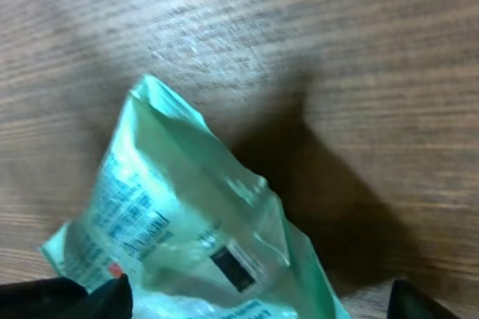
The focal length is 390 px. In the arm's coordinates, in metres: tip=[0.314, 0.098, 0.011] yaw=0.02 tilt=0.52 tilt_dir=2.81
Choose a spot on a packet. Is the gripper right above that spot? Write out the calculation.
Packet: pixel (183, 227)
Going straight down, the gripper lands at: (258, 298)
Gap right in the picture ≈ -0.013 m
Gap up in the picture ≈ 0.020 m
Picture right, in the arm's axes = (cos(yaw), sin(yaw)) = (cos(0.02), sin(0.02)) = (1.000, 0.020)
Picture up, in the arm's axes = (-sin(yaw), cos(yaw)) = (-0.020, 1.000)
Move = gap right × picture right + gap up × picture up = -0.013 × (1.000, 0.020) + 0.020 × (-0.020, 1.000) = (-0.013, 0.020) m
Goal = tip + move = (0.314, 0.098) + (-0.013, 0.020) = (0.301, 0.118) m
Length of the move = √((-0.013)² + 0.020²) = 0.024 m
Lined up (within 0.02 m)? 0.024 ≥ 0.02, so no
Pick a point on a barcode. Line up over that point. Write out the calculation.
Barcode: pixel (223, 258)
Going straight down, the gripper lands at: (258, 298)
Gap right in the picture ≈ -0.004 m
Gap up in the picture ≈ 0.014 m
Picture right, in the arm's axes = (cos(yaw), sin(yaw)) = (cos(0.02), sin(0.02)) = (1.000, 0.020)
Picture up, in the arm's axes = (-sin(yaw), cos(yaw)) = (-0.020, 1.000)
Move = gap right × picture right + gap up × picture up = -0.004 × (1.000, 0.020) + 0.014 × (-0.020, 1.000) = (-0.004, 0.014) m
Goal = tip + move = (0.314, 0.098) + (-0.004, 0.014) = (0.310, 0.112) m
Length of the move = √((-0.004)² + 0.014²) = 0.015 m
Lined up already (within 0.02 m)? 0.015 < 0.02, so yes
